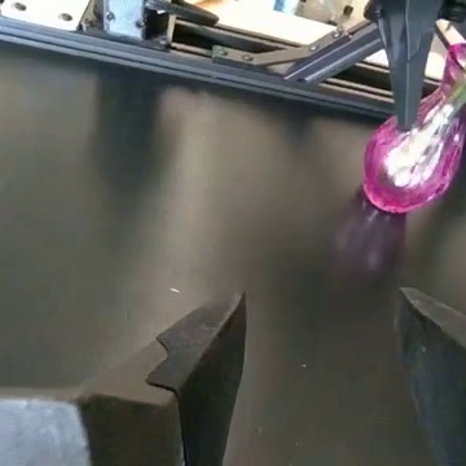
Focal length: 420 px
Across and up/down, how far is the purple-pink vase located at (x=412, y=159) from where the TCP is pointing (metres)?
0.066 meters to the right and 0.012 meters up.
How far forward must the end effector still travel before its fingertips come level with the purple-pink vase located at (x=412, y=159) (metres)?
0.161 meters.
